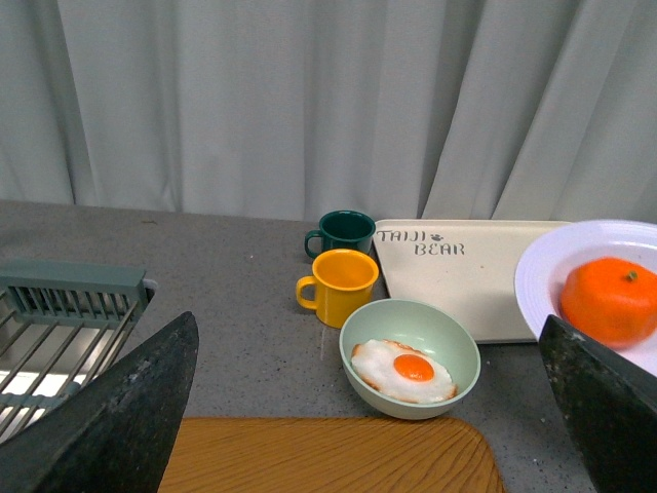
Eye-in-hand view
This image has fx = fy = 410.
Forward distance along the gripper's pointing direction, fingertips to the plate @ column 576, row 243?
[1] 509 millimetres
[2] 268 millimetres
[2] 268 millimetres
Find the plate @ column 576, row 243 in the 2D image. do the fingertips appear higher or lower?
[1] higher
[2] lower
[2] lower
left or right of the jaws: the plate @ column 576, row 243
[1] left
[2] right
[2] right
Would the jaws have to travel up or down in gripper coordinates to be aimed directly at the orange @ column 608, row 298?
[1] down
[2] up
[1] down
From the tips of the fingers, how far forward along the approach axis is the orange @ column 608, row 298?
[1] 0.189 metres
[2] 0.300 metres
[1] 0.189 metres
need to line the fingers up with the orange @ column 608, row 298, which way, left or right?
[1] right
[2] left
[1] right
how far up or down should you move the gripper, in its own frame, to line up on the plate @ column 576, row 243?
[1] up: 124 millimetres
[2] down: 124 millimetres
[2] down: 124 millimetres
